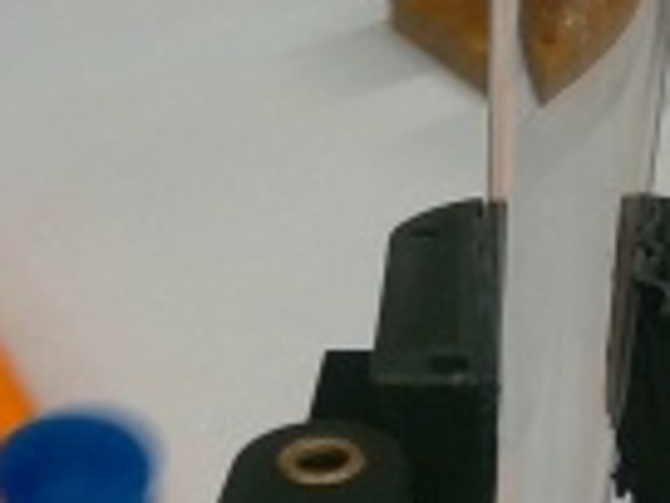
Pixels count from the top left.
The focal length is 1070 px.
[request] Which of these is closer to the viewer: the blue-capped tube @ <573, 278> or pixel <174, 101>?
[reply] The blue-capped tube @ <573, 278>.
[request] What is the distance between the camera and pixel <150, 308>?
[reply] Approximately 0.297 metres.
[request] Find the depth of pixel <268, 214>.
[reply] Approximately 0.328 metres.
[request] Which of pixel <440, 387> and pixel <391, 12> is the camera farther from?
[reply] Pixel <391, 12>.
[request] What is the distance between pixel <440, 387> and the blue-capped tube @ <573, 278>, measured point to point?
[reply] Approximately 0.013 metres.
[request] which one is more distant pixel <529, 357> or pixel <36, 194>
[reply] Pixel <36, 194>.
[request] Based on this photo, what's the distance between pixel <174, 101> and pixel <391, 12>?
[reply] Approximately 0.092 metres.
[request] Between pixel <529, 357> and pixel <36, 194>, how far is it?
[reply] Approximately 0.276 metres.
